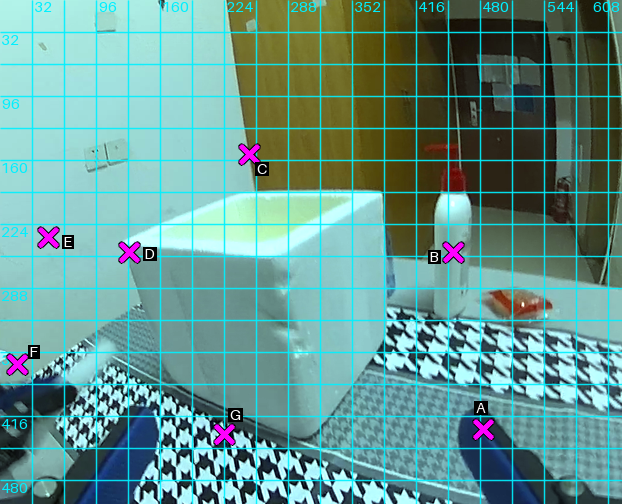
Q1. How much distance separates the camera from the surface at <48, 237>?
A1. 94.1 cm

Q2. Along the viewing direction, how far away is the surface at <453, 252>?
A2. 36.9 cm

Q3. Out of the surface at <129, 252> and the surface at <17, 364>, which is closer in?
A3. the surface at <129, 252>

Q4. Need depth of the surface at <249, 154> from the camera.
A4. 171.6 cm

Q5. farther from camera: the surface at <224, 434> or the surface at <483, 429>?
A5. the surface at <224, 434>

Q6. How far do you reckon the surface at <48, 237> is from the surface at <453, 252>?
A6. 113.7 cm

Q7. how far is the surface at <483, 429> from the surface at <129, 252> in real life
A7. 28.9 cm

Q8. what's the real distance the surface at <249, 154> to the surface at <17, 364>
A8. 135.5 cm

